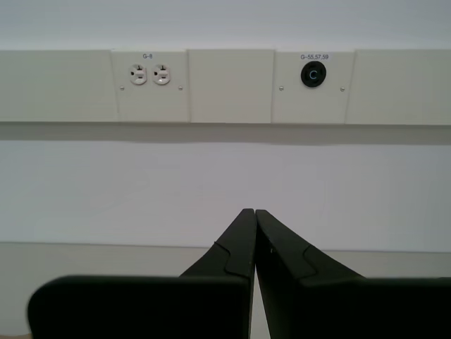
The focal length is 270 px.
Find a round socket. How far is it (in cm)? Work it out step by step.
Position in the image: (313, 70)
Endpoints: (313, 61), (313, 87)
Size in pixels = 87 - 61 = 26 px
True size ≈ 4.1 cm
Depth = focal length * true size / size in pixels = 270 * 4.1 / 26 = 42.6 cm
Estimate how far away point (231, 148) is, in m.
0.584
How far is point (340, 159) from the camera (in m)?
0.583
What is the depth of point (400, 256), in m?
0.615
